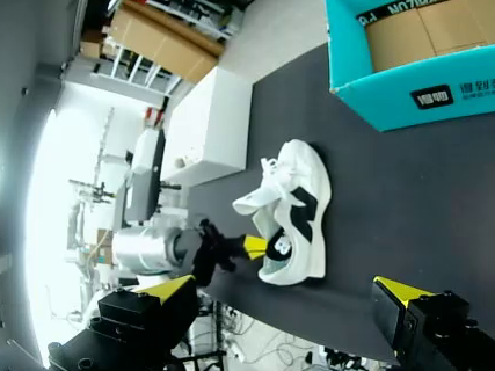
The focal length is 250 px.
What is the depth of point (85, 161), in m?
3.50
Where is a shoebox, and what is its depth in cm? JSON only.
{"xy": [452, 28], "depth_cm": 30.5}
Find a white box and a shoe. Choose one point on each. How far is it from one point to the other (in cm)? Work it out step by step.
White box: at (208, 124), depth ≈ 61.6 cm
Shoe: at (288, 205), depth ≈ 43.1 cm
Offset in the image plane ≈ 29.4 cm
Depth offset = 61.6 - 43.1 = 18.5 cm
Total distance = √(offset in the image plane² + depth offset²) = √(29.4² + 18.5²) = 34.7 cm
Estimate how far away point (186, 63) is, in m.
3.03
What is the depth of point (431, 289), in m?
0.31
